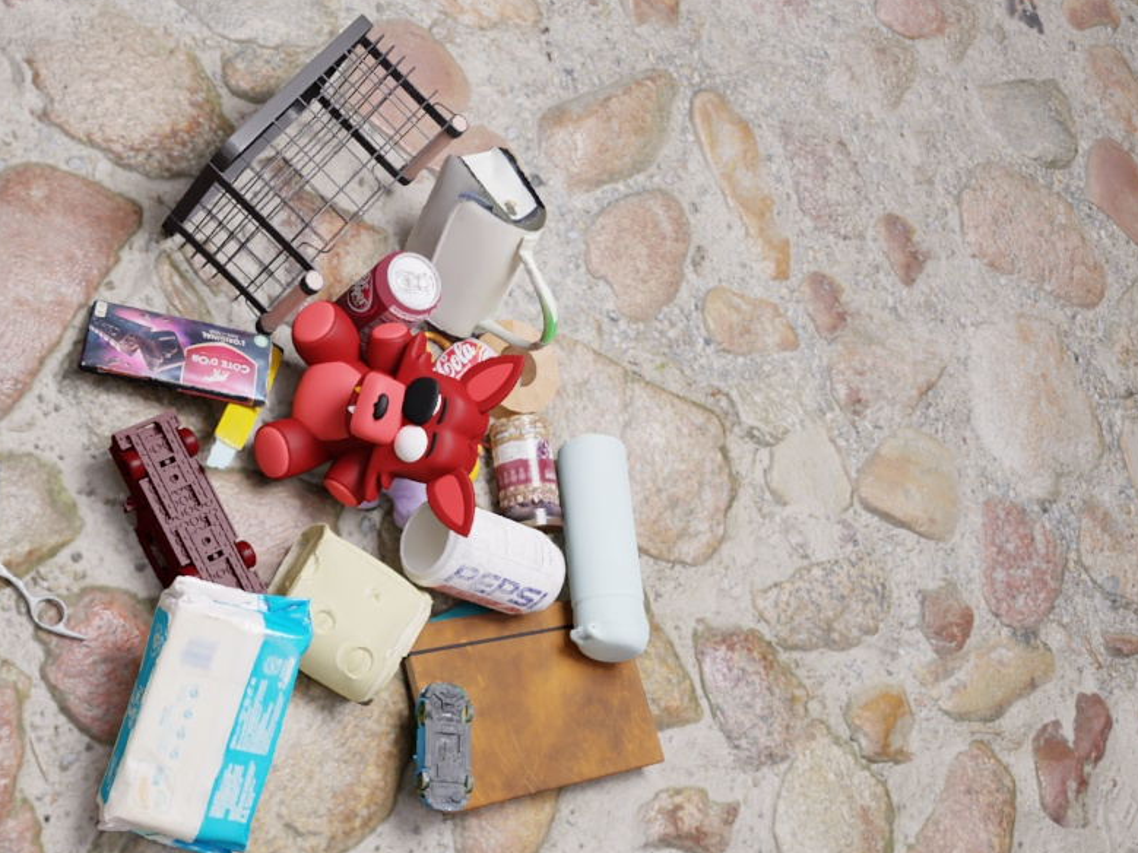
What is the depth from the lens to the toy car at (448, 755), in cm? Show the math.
Edge pixels: (445, 682), (443, 812)
Actual size across the line of sight ≈ 10.7 cm
Size in pixels = sqrt((445 - 443)^2 + (812 - 682)^2) = 130 px
Focal length ≈ 1340 px
Distance = focal length * actual size / size in pixels = 1340 * 10.7 / 130 = 110.3 cm
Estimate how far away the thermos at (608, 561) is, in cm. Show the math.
Edge pixels: (592, 433), (612, 662)
Actual size across the line of sight ≈ 21.2 cm
Size in pixels = sqrt((612 - 592)^2 + (662 - 433)^2) = 230 px
Distance = focal length * actual size / size in pixels = 1340 * 21.2 / 230 = 123.5 cm
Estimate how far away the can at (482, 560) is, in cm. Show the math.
Edge pixels: (402, 532), (563, 583)
Actual size across the line of sight ≈ 14.6 cm
Size in pixels = sqrt((563 - 402)^2 + (583 - 532)^2) = 169 px
Distance = focal length * actual size / size in pixels = 1340 * 14.6 / 169 = 115.8 cm
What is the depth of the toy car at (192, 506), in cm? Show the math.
Edge pixels: (164, 411), (258, 593)
Actual size across the line of sight ≈ 16.3 cm
Size in pixels = sqrt((258 - 164)^2 + (593 - 411)^2) = 205 px
Distance = focal length * actual size / size in pixels = 1340 * 16.3 / 205 = 106.5 cm
